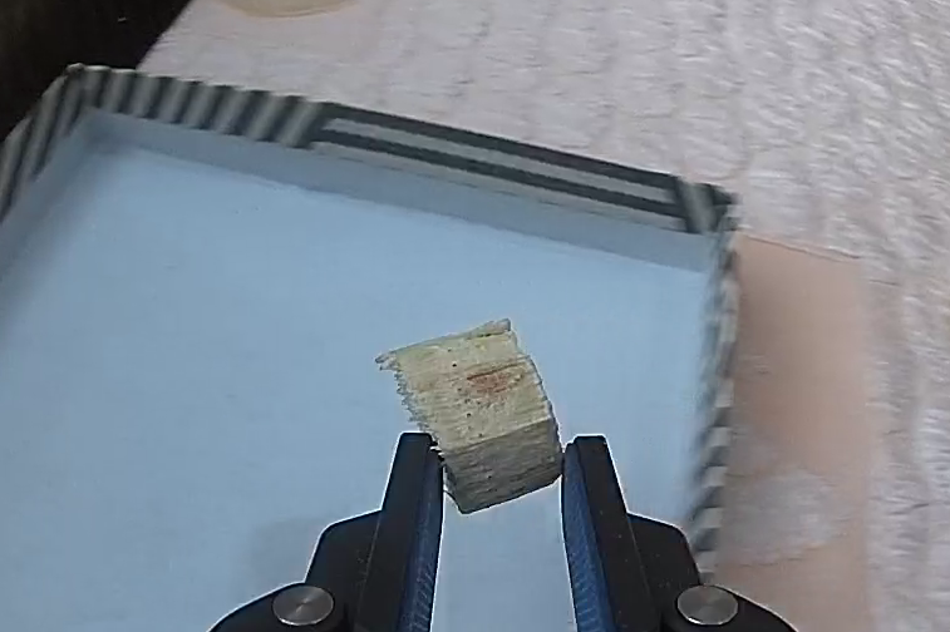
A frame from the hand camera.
What's the camera depth reading for the beige chunk seen at (468, 390) in cm?

Approximately 12.0 centimeters.

Width of the beige chunk seen at (468, 390) please. Measure in cm.

Approximately 2.0 centimeters.

